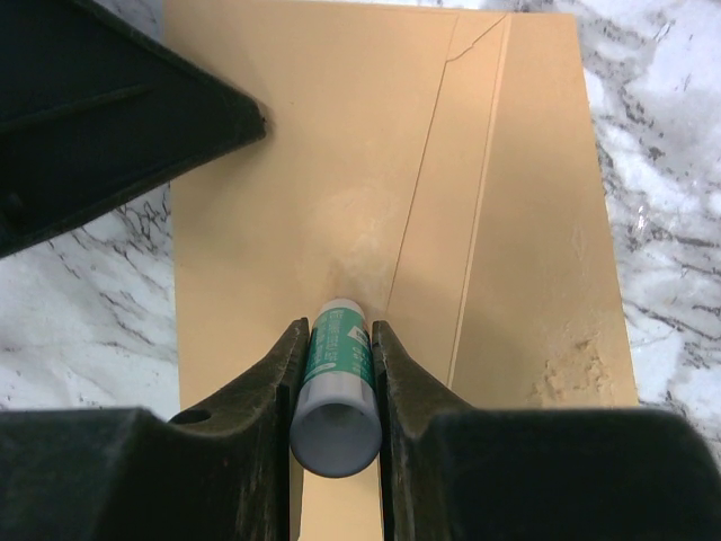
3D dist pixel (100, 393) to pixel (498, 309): 0.176 m.
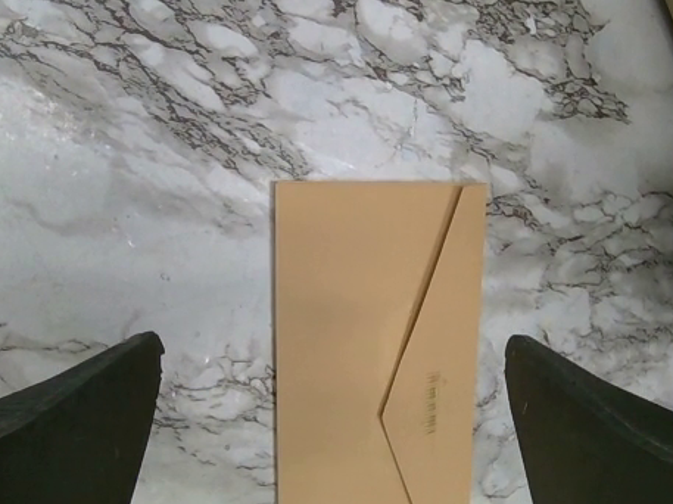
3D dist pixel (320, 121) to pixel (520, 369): 0.150 m.
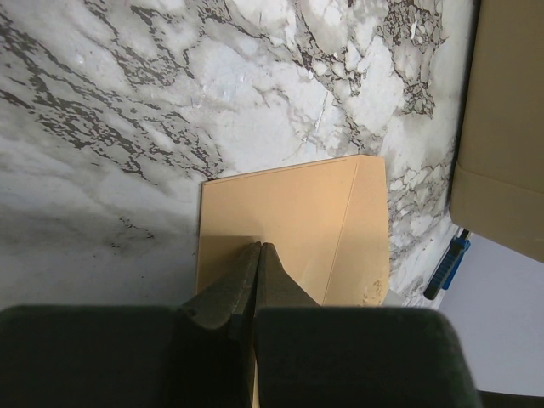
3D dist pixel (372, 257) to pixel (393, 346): 0.211 m.
